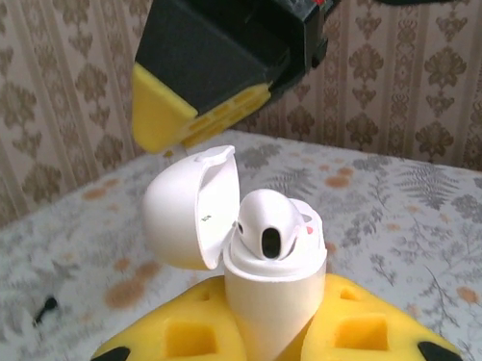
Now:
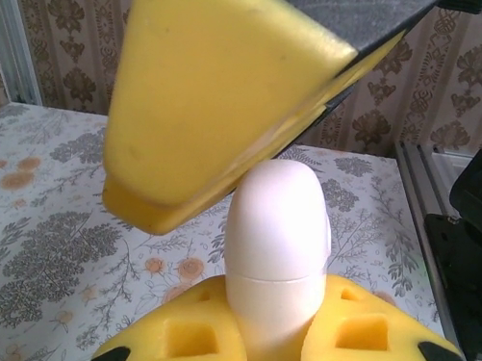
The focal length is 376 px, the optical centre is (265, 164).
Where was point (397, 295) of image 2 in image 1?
out of view
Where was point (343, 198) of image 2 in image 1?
[479, 212]
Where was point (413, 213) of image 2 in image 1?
out of view
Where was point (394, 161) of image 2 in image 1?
out of view
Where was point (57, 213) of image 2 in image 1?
hidden
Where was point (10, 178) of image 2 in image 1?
hidden
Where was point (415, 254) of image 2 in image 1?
out of view
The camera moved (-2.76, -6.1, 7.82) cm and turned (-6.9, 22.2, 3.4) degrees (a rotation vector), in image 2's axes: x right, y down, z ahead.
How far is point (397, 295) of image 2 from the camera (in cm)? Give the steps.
Match in image 1: out of view, so can't triangulate
Estimated depth ≈ 39.3 cm
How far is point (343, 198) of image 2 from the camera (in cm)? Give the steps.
Match in image 1: (479, 212)
Lens distortion: small
Corrected for the turn = (479, 212) rotated by (6.9, -22.2, -3.4) degrees = (314, 156)
Disparity in y = 156 - 198 = -42 px
Pixels from centre = 156 - 164 = -8 px
Depth = (focal length × move down - pixels from centre × move ahead) / disparity = (376 × (-6.1) - (-8) × 7.82) / (-42) = (-2293.6 - (-62.56)) / (-42) = -2231.04 / (-42) = 53.1 cm
